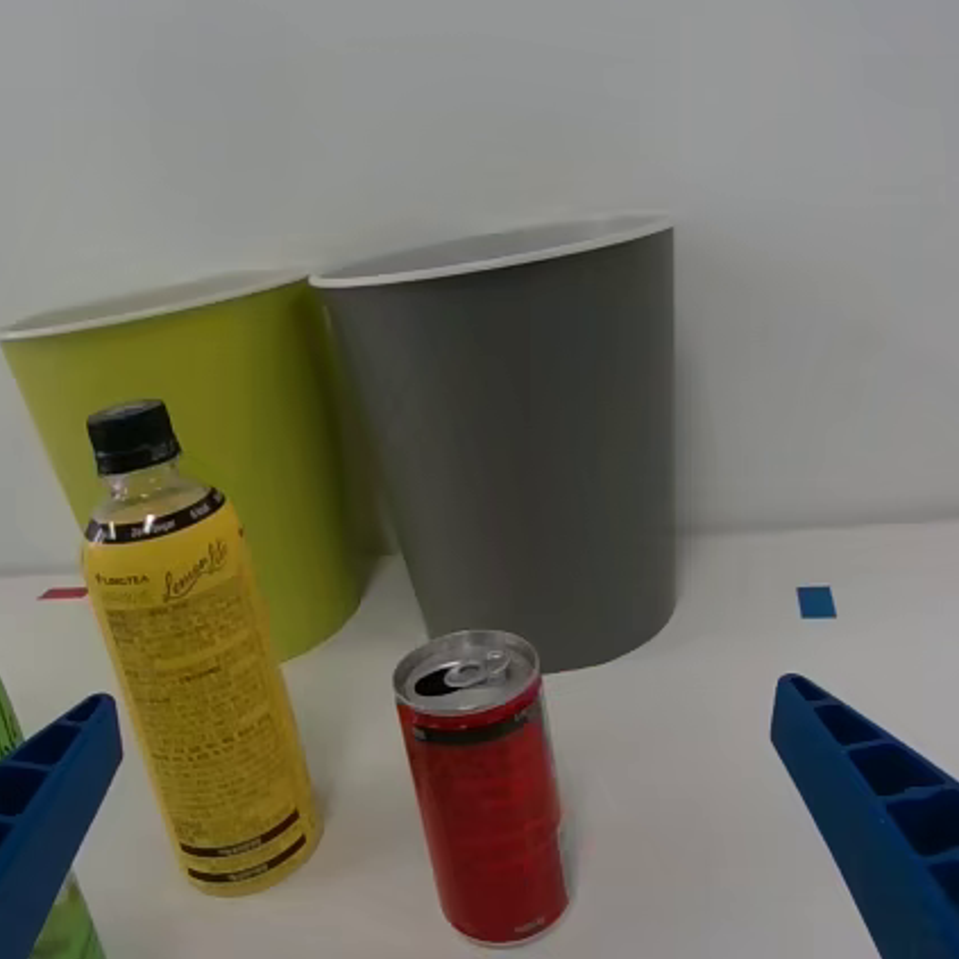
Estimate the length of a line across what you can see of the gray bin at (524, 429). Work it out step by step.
Real size ≈ 15.8 cm
Edges: (383, 476), (672, 427)
Size in pixels = √((672 − 383)² + (476 − 427)²) = 293 px
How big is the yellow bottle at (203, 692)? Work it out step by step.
Real size ≈ 20.6 cm
Edges: (120, 407), (261, 888)
Size in pixels = √((261 − 120)² + (888 − 407)²) = 501 px
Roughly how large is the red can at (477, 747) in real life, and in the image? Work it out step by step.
Real size ≈ 11.3 cm
Edges: (460, 633), (507, 944)
Size in pixels = √((507 − 460)² + (944 − 633)²) = 315 px
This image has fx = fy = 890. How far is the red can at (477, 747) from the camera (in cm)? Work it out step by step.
Distance = focal length × real size / size in pixels = 890 × 11.3 / 315 = 31.9 cm
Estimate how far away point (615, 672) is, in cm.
48.0
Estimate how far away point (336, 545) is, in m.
0.577
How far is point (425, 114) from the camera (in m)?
0.576
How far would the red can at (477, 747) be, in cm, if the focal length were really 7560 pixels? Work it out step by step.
Distance = focal length × real size / size in pixels = 7560 × 11.3 / 315 = 271.2 cm
